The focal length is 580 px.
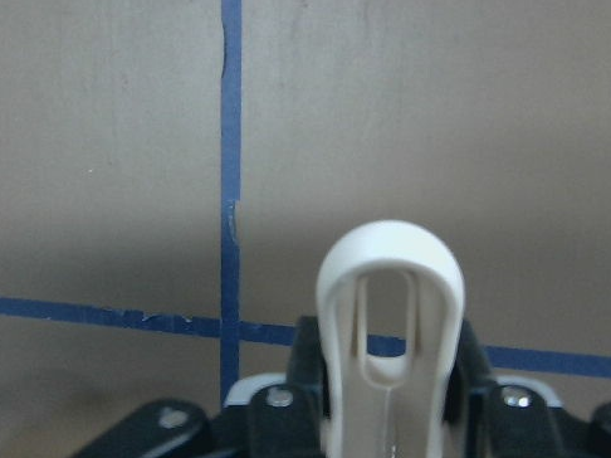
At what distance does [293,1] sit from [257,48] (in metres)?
0.028

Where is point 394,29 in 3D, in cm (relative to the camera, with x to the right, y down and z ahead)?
(4.0, -9.0, 26.0)

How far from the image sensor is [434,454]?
0.479 feet

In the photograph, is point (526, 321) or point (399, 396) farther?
point (526, 321)

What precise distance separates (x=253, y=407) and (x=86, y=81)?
0.252 metres

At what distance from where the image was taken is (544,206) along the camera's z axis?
0.813 feet

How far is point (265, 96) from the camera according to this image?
280 millimetres

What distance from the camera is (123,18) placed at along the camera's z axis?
298 millimetres

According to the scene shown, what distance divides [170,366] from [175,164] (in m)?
0.104

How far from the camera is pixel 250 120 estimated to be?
0.928ft

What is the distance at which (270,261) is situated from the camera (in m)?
0.285

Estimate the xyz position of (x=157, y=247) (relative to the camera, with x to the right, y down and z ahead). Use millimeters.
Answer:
(-75, 9, 301)

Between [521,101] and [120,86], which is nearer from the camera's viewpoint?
[521,101]

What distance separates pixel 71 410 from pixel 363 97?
0.227 metres

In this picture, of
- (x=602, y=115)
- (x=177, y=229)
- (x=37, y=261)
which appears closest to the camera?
(x=602, y=115)

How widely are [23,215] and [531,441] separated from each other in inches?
11.87

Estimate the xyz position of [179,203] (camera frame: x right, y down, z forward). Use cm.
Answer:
(-6.3, -1.3, 29.7)

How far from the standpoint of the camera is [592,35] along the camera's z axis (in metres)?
0.237

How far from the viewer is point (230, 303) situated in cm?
29.2

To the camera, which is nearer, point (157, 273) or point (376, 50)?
point (376, 50)

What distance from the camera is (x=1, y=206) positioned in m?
0.327

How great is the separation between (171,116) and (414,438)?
205mm

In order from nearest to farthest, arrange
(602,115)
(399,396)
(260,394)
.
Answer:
(260,394) → (399,396) → (602,115)
